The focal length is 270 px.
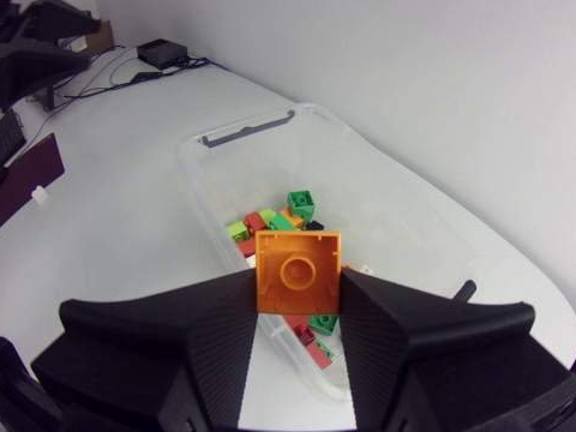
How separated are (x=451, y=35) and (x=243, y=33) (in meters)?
0.557

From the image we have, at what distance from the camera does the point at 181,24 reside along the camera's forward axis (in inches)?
31.32

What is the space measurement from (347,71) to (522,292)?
58.1 cm

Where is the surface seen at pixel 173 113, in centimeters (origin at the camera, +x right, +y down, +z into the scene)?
(-28.7, -25.0, 60.1)

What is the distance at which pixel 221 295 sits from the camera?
6.6 cm

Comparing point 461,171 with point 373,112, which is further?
point 373,112

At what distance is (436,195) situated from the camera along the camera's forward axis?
1.626 feet

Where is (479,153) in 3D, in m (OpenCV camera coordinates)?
(0.357, -0.114, 0.410)

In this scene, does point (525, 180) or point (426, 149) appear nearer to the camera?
point (525, 180)

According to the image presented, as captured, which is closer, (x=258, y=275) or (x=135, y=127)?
(x=258, y=275)

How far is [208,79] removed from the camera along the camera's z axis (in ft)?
2.367

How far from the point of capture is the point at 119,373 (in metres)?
0.035

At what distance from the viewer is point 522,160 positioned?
34.6 cm

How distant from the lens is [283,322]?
6.49 inches

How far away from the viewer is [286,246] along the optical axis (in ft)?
0.334

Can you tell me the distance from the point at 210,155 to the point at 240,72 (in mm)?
586

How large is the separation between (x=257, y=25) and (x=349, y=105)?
0.336m

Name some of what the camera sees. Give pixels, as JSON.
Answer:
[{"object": "clear container", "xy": [247, 130]}]
